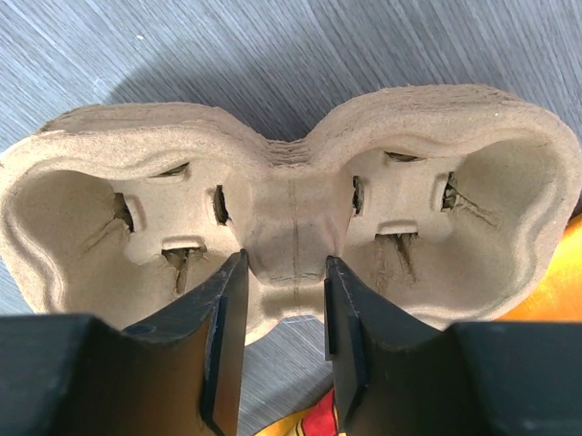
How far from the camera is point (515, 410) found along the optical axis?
0.097 ft

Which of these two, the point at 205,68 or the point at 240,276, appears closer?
the point at 240,276

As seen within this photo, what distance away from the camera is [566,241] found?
20.6 centimetres

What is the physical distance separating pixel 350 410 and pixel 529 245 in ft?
0.35

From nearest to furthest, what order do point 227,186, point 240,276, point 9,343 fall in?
point 9,343, point 240,276, point 227,186

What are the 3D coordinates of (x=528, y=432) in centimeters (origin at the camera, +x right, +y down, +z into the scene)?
(1.9, 1.7, 2.9)

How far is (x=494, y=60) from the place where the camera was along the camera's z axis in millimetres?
177

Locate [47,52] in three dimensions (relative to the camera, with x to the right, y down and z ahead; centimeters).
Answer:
(-10.9, -7.4, 16.8)

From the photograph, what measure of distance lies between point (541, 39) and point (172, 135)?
0.17 m

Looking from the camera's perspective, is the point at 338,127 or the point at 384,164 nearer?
the point at 338,127

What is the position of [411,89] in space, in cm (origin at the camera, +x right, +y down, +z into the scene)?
(4.7, -5.0, 14.6)

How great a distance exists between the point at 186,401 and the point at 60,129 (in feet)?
0.34

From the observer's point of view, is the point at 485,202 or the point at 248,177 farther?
the point at 485,202

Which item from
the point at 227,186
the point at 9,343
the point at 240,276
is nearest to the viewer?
the point at 9,343

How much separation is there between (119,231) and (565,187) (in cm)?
18.5

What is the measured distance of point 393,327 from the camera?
0.08m

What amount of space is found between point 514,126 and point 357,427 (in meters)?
0.11

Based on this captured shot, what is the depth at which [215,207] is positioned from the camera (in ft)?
0.58

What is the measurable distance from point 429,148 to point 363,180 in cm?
4.6

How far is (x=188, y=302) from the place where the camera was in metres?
0.09

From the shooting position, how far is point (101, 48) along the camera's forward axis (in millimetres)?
168

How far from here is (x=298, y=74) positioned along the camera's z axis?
0.18 m

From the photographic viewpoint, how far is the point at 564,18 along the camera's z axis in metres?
0.17
